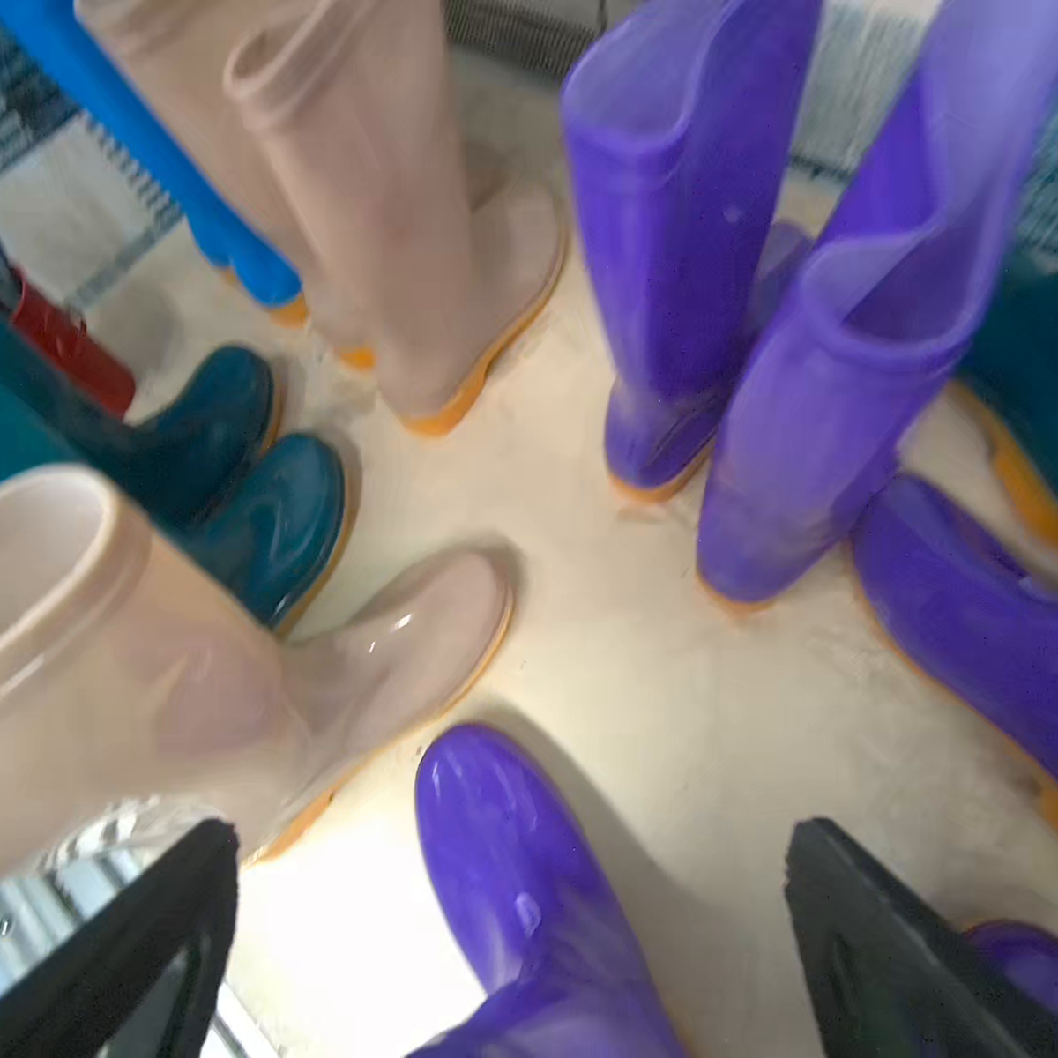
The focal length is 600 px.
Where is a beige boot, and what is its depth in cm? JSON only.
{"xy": [39, 677], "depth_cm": 16.6}
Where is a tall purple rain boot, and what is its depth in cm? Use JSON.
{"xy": [868, 336], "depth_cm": 15.1}
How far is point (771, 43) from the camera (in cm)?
22.1
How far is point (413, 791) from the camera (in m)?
0.379
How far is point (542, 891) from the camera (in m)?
0.284
